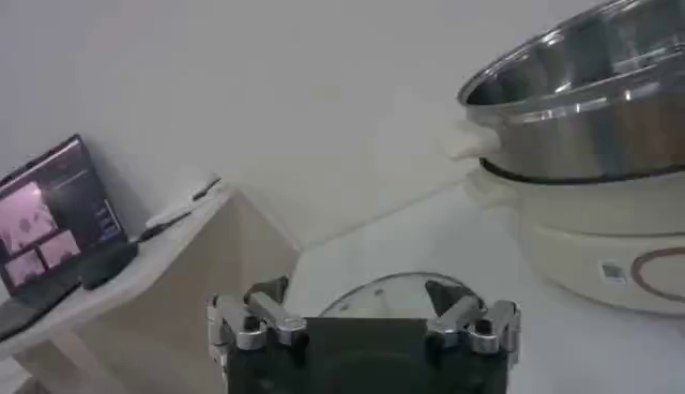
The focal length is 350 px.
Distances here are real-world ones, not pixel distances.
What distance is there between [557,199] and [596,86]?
103 millimetres

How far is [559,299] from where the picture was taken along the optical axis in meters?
0.373

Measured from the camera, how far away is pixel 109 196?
75.8 centimetres

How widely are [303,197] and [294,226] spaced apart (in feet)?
0.237

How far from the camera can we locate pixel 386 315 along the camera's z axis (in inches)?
18.50

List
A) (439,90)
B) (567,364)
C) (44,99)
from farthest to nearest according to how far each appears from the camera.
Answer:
(44,99) → (439,90) → (567,364)

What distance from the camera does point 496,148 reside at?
0.317 m

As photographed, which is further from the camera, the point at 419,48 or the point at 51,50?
the point at 51,50

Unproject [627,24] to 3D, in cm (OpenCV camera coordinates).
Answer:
(32.2, -20.1, 39.8)

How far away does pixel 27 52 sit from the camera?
0.698 m

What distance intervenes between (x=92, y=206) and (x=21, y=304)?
0.720 ft

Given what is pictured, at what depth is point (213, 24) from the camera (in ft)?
2.109

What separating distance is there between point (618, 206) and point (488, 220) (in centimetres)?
28.9

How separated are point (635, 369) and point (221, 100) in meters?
0.712

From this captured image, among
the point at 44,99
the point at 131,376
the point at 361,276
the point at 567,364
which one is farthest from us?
the point at 131,376

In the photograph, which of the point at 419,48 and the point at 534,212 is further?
the point at 419,48

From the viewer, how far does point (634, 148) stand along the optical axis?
237 millimetres

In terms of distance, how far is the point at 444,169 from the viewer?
0.701m

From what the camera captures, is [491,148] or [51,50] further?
[51,50]

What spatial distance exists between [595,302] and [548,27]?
47.1 cm

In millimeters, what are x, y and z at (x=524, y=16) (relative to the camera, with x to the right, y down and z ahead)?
(305, -311, 589)

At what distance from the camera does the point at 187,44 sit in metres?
0.661

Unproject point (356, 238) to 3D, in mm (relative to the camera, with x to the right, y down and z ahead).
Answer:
(27, 75, 722)
